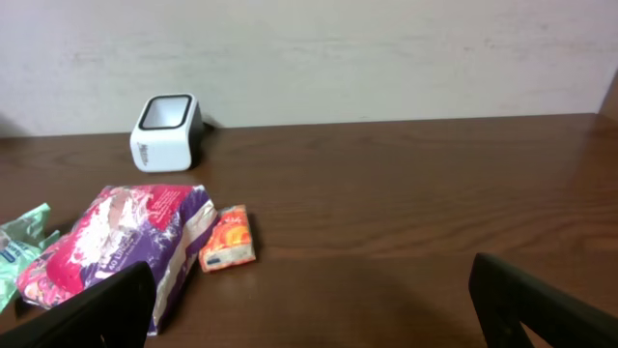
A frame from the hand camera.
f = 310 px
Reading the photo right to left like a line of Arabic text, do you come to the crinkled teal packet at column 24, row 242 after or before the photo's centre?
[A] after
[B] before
A
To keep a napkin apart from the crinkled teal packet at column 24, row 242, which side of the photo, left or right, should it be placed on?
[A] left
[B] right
B
